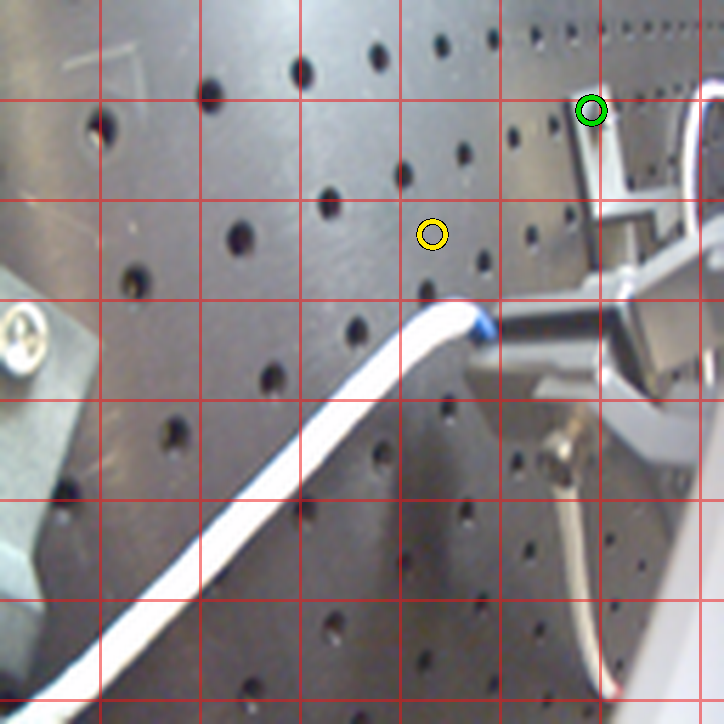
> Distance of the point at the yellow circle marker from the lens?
6.2 in
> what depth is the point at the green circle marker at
7.9 in
